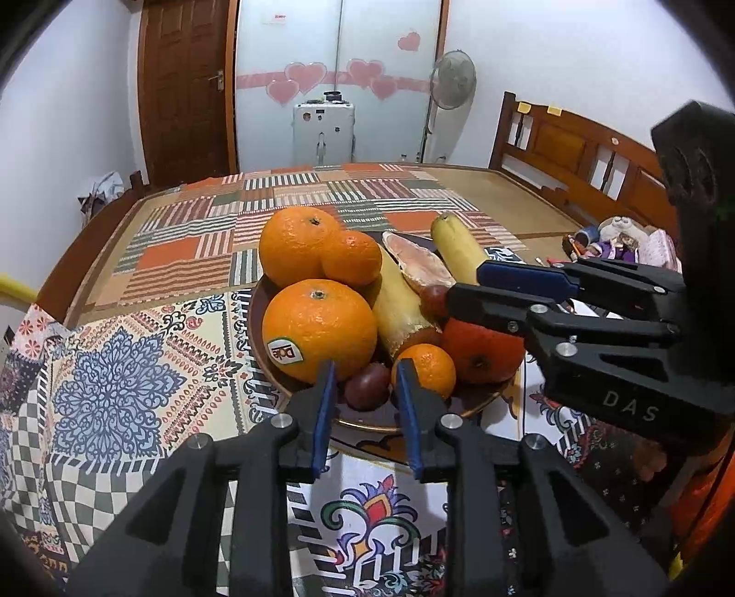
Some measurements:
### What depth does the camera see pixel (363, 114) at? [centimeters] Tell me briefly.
From the lens, pixel (363, 114) is about 174.3 cm away.

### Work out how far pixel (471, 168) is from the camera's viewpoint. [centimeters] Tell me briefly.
Looking through the camera, pixel (471, 168) is about 140.9 cm away.

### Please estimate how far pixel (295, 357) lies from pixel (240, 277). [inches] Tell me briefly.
The Euclidean distance from pixel (295, 357) to pixel (240, 277) measures 18.4 in.

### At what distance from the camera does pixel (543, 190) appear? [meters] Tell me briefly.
Pixel (543, 190) sits 1.184 m from the camera.

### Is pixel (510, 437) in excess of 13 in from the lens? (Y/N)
N.

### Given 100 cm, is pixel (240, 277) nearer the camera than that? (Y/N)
Y.

